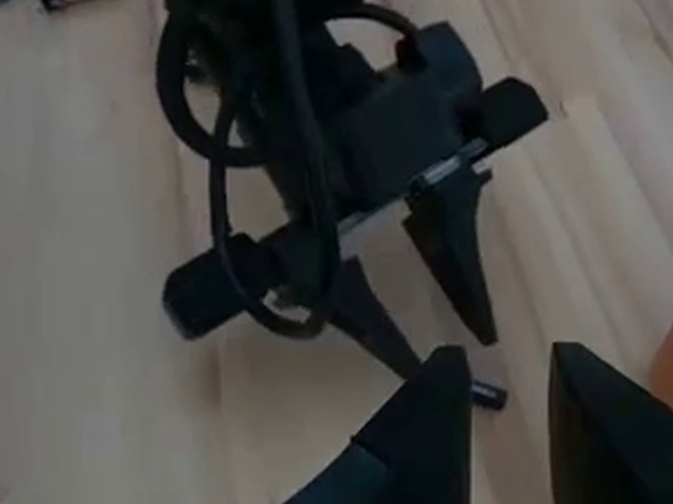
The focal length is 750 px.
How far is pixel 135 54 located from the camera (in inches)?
17.82

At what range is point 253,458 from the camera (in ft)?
1.13

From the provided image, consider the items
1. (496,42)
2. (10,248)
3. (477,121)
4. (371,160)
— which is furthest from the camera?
(496,42)

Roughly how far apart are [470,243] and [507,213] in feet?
0.29

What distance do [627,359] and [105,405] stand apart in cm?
25.4

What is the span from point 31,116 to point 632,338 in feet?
1.13

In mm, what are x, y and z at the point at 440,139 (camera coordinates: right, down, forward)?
(39, -42, 278)

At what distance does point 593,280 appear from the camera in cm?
39.5

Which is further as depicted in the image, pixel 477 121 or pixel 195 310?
pixel 477 121

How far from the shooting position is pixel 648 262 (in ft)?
1.32

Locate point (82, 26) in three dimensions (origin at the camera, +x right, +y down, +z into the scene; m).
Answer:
(-0.148, -0.133, 0.459)

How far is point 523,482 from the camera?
0.34 meters

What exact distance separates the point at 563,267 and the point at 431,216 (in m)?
0.10

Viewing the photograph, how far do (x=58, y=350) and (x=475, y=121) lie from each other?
0.714 ft

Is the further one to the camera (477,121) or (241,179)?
(241,179)

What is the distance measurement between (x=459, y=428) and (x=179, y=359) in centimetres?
30.2

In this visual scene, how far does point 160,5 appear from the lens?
47.2cm

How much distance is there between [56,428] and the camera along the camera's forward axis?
1.137ft

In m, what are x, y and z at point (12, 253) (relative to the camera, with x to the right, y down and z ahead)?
(-0.157, 0.000, 0.387)

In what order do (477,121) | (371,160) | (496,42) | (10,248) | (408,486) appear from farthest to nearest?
1. (496,42)
2. (10,248)
3. (477,121)
4. (371,160)
5. (408,486)

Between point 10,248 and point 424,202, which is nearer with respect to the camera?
point 424,202

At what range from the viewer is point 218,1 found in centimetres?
23.6

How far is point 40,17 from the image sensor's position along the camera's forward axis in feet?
1.51
